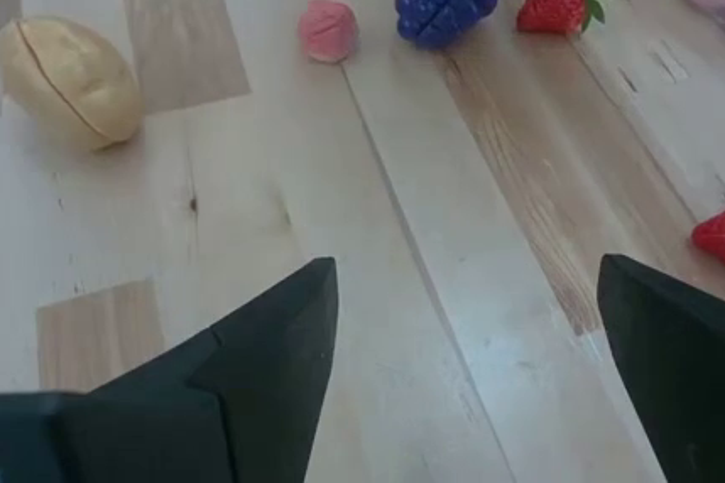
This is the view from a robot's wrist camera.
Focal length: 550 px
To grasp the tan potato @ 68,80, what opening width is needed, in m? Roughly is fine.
0.04m.

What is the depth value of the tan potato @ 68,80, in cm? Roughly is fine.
20cm.

